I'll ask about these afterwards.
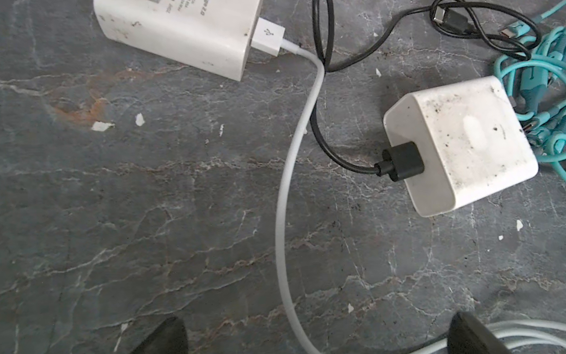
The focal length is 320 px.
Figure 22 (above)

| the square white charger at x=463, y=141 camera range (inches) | 5 |
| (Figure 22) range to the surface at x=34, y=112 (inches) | 5 |
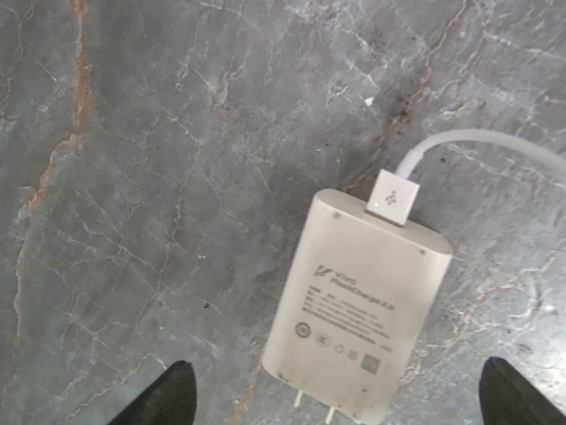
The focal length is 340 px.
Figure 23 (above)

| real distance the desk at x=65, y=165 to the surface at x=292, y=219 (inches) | 4 |
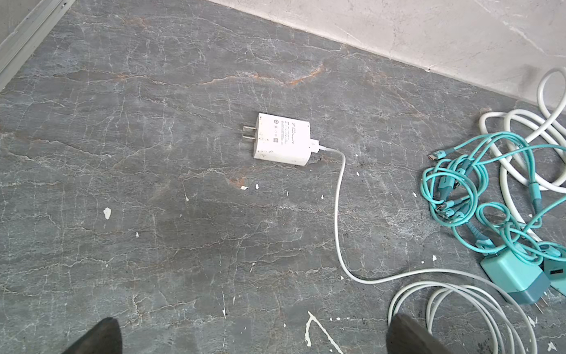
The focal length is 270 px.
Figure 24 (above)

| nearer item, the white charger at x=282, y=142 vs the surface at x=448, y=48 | white charger at x=282, y=142 |
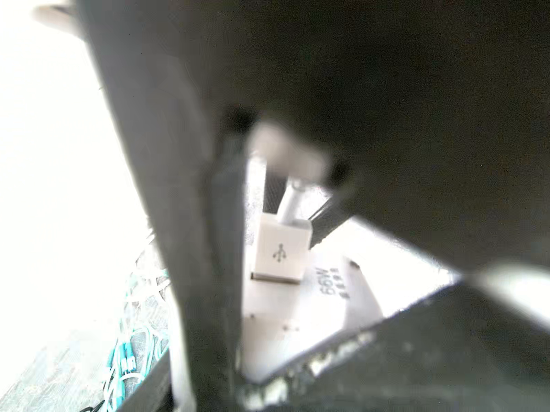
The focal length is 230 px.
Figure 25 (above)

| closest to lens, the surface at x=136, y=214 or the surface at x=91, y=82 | surface at x=91, y=82 |
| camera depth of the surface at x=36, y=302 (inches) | 14 |
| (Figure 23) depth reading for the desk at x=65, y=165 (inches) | 7 |
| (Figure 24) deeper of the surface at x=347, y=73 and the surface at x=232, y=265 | surface at x=347, y=73 |
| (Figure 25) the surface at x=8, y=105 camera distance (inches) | 12 |
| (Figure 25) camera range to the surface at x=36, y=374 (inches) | 13 |
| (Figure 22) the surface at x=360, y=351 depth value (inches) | 5 |
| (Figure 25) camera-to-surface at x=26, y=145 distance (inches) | 13 |
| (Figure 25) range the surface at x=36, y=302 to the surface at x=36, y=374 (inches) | 4 |
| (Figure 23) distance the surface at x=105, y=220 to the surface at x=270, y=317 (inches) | 3 |
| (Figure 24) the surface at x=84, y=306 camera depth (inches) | 8 |
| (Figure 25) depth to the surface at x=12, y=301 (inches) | 14 |
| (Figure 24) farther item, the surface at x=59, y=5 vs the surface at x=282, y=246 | surface at x=59, y=5 |
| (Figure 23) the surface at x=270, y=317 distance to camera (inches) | 6 |
